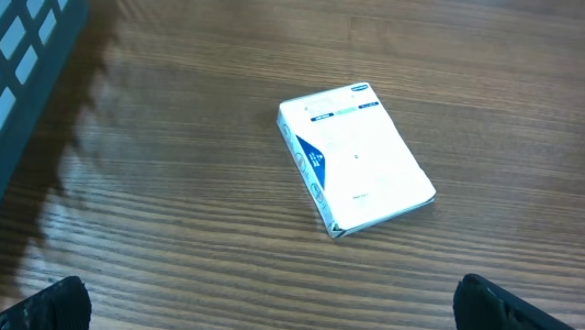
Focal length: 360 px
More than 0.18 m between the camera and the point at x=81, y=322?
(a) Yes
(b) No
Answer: (b) No
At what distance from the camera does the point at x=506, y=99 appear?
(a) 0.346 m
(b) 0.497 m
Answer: (a) 0.346 m
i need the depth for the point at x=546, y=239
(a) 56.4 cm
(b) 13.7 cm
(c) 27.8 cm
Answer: (c) 27.8 cm
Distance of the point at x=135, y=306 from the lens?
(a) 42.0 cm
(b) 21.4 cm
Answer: (b) 21.4 cm
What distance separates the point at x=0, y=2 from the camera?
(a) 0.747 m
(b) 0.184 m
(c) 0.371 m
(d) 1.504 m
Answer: (b) 0.184 m
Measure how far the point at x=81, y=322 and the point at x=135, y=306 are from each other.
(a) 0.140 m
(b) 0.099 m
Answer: (a) 0.140 m
